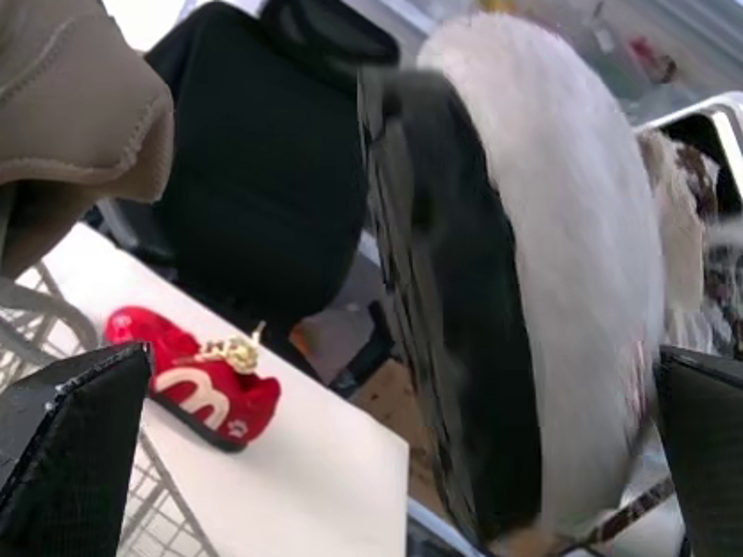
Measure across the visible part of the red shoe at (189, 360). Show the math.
Real size: about 15.9 cm
Edge pixels: (123, 308), (268, 421)
Apparent size = sqrt((268 - 123)^2 + (421 - 308)^2) = 184 px
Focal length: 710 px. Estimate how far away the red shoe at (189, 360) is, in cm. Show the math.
Distance from the camera = focal length * real size / apparent size = 710 * 15.9 / 184 = 61.4 cm
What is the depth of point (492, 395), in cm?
8.9
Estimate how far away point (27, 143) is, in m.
0.159
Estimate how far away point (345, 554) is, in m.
0.564
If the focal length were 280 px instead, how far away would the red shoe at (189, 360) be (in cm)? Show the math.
Distance from the camera = focal length * real size / apparent size = 280 * 15.9 / 184 = 24.2 cm
